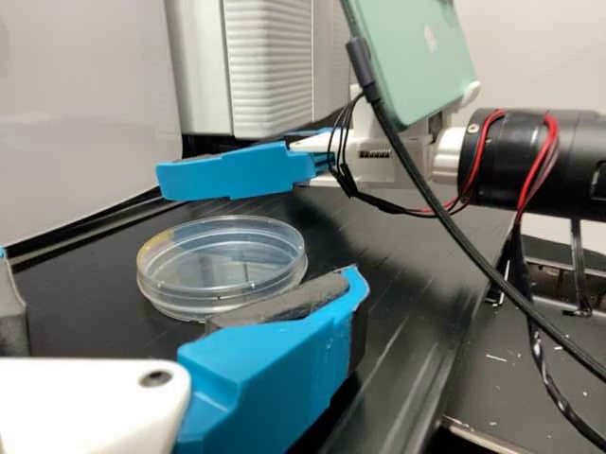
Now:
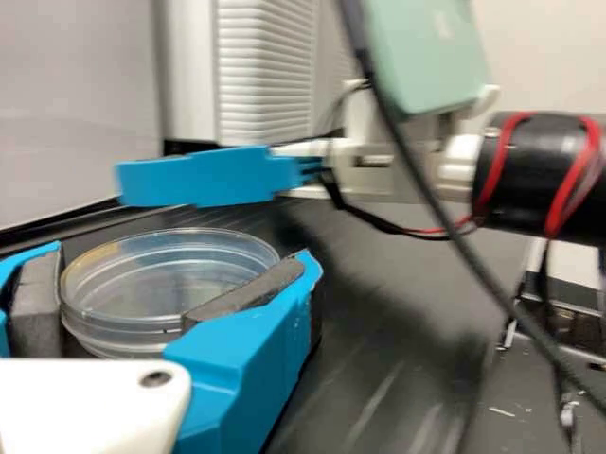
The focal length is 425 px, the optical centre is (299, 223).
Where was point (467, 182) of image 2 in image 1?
[455, 169]
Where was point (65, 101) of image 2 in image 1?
[102, 110]
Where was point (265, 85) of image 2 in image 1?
[272, 80]
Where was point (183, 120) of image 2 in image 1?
[199, 116]
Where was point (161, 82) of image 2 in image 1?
[178, 83]
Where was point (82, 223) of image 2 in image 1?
[125, 217]
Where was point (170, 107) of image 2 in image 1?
[187, 105]
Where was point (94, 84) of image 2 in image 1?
[124, 92]
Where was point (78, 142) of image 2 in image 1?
[114, 145]
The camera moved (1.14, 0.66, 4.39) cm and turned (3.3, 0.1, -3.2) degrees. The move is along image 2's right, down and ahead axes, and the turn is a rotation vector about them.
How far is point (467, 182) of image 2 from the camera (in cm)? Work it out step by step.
Same point in image 1: (455, 169)
Lens distortion: small
Corrected for the turn = (455, 169) rotated by (-3.3, -0.1, 3.2) degrees = (455, 202)
Disparity in y = 202 - 182 = 20 px
Pixels from centre = 202 - 223 = -21 px
Depth = (focal length · move down - pixels from centre · move ahead) / disparity = (425 · 0.66 - (-21) · 4.39) / 20 = (280.5 - (-92.19)) / 20 = 372.69 / 20 = 18.6 cm
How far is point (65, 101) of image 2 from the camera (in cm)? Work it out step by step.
Same point in image 1: (102, 110)
Lens distortion: small
Corrected for the turn = (102, 110) rotated by (-3.3, -0.1, 3.2) degrees = (110, 125)
Disparity in x = 110 - 65 = 45 px
Pixels from centre = 110 - 299 = -189 px
Depth = (focal length · move right - pixels from centre · move ahead) / disparity = (425 · 1.14 - (-189) · 4.39) / 45 = (484.5 - (-829.71)) / 45 = 1314.21 / 45 = 29.2 cm
